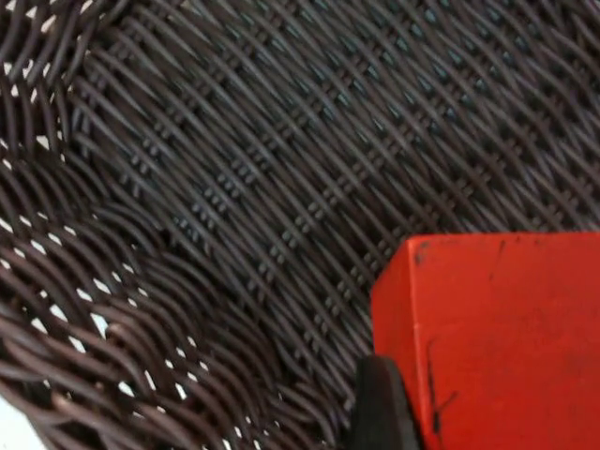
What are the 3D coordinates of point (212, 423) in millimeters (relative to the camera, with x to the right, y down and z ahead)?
(-20, 42, 133)

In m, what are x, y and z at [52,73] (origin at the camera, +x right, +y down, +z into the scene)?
(-0.068, -0.046, 0.159)

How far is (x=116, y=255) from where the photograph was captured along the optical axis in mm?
149

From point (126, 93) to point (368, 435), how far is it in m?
0.121

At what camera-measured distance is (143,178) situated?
163 mm

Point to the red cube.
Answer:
(497, 338)

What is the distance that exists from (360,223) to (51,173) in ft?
0.278

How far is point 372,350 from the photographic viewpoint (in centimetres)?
16.0

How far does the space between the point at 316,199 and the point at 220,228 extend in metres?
0.028

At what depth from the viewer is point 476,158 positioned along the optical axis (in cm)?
16.1

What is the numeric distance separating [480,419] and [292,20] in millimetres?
119

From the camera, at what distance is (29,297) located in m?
0.121

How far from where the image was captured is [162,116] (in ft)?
0.532

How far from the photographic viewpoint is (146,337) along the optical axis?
13.3 cm

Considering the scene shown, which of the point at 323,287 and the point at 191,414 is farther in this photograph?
the point at 323,287

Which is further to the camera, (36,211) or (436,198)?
(436,198)

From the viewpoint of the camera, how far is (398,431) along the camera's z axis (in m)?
0.083
